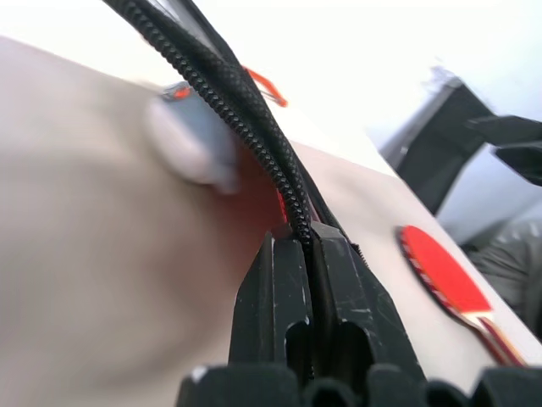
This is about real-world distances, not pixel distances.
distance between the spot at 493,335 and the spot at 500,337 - 0.8 centimetres.
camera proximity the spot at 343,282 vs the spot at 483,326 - The spot at 343,282.
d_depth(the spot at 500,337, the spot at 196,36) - 33.2 centimetres.
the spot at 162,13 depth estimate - 7.2 centimetres.
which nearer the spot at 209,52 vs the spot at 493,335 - The spot at 209,52.
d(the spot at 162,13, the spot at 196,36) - 0.8 centimetres.
